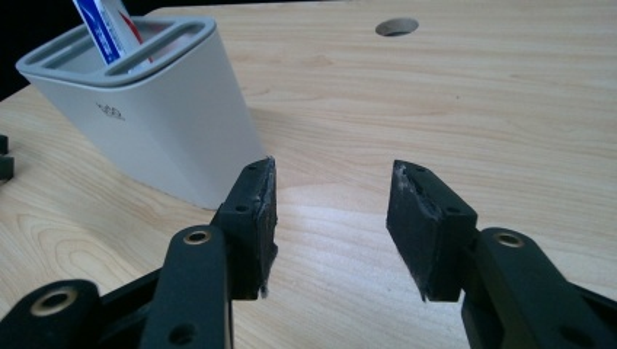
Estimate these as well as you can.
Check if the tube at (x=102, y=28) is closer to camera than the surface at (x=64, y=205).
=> yes
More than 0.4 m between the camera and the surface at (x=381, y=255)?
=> no
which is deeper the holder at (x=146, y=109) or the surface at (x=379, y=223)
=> It would be the surface at (x=379, y=223).
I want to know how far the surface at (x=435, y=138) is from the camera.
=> 24.0 cm from the camera.
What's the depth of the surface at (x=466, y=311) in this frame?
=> 7.1 cm.
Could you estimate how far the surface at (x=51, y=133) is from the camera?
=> 38.3 cm or so.
